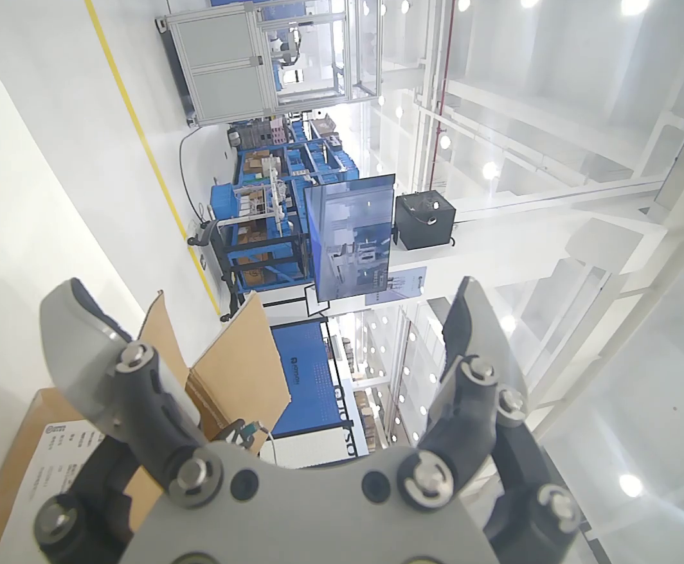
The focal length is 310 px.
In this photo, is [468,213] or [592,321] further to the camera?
[592,321]

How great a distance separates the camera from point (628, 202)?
4628 millimetres

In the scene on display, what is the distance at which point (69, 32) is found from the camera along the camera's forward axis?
1.20 m

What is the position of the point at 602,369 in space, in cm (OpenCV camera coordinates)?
(514.0, 171.5, 632.1)

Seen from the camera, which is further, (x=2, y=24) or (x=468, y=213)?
(x=468, y=213)

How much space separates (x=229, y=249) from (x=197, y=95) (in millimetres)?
1557

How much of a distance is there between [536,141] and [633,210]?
2.52m

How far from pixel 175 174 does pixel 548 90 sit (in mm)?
6399

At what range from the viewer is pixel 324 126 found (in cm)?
662.7

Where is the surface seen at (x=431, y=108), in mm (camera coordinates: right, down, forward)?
(2354, -4555, 8042)

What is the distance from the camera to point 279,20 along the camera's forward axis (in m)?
2.64

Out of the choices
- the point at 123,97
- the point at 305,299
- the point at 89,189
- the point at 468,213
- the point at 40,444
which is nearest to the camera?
the point at 40,444

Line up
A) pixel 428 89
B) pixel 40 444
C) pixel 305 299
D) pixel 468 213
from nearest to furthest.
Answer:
pixel 40 444 → pixel 305 299 → pixel 468 213 → pixel 428 89

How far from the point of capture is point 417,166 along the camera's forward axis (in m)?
8.20

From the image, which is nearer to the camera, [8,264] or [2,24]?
[8,264]

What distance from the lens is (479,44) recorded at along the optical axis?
6.41m

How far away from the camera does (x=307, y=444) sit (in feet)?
10.51

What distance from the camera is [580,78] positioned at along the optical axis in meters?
4.83

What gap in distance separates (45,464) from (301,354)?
12.412 ft

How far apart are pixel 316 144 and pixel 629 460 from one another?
8.46 metres

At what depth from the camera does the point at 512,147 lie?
652.0 cm

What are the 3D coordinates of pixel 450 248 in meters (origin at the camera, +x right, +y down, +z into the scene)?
(1.417, -0.444, 4.155)

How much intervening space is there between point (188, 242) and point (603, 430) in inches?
332.31
